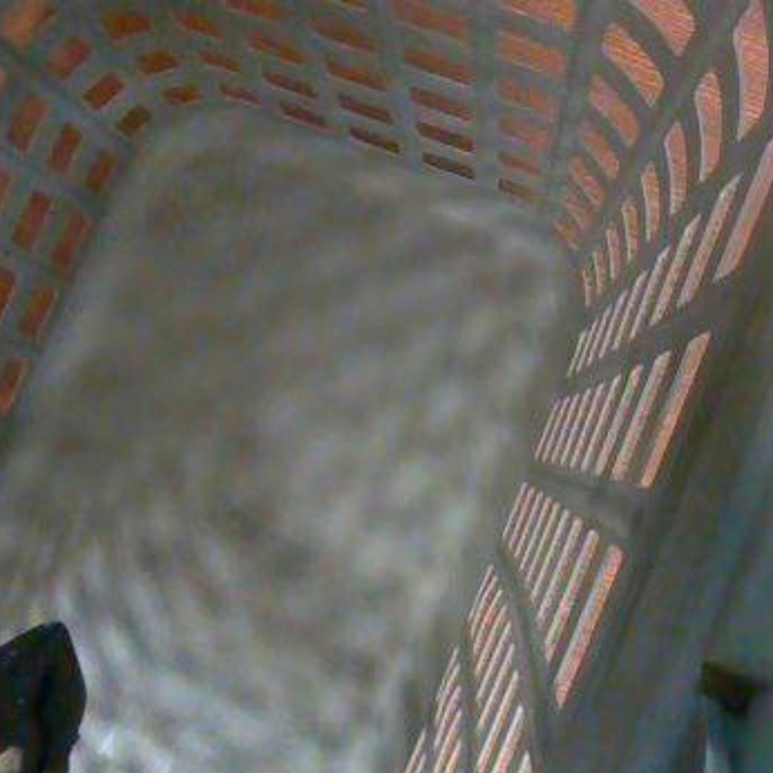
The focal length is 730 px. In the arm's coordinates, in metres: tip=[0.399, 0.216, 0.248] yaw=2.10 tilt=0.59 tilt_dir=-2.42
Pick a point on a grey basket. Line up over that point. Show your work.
Grey basket: pixel (508, 90)
Going straight down, the gripper lands at: (500, 550)
Error right in the picture ≈ 0.006 m
Error up in the picture ≈ 0.151 m
Picture right, in the arm's axes = (cos(yaw), sin(yaw)) = (cos(2.10), sin(2.10)) = (-0.505, 0.863)
Picture up, in the arm's axes = (-sin(yaw), cos(yaw)) = (-0.863, -0.505)
Move = error right * picture right + error up * picture up = 0.006 * (-0.505, 0.863) + 0.151 * (-0.863, -0.505) = (-0.133, -0.071) m
Goal = tip + move = (0.399, 0.216) + (-0.133, -0.071) = (0.266, 0.145) m
Distance to move = sqrt((-0.133)^2 + (-0.071)^2) = 0.151 m
Lined up before moving (within 0.02 m)? 0.151 >= 0.02, so no
